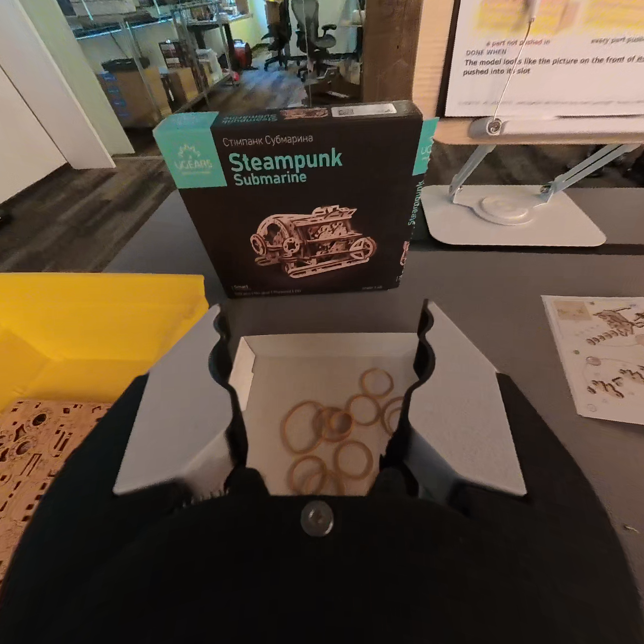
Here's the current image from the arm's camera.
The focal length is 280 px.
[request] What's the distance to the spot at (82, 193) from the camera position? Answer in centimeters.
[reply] 221.0 cm from the camera.
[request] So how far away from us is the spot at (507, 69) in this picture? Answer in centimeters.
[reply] That's 24.9 cm.
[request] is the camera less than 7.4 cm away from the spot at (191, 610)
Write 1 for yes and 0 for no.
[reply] 1
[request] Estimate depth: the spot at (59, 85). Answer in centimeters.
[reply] The depth is 211.2 cm.
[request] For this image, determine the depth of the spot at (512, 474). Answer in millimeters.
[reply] I'd estimate 59 mm.
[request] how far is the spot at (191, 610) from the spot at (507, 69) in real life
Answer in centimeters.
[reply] Roughly 38.7 cm.
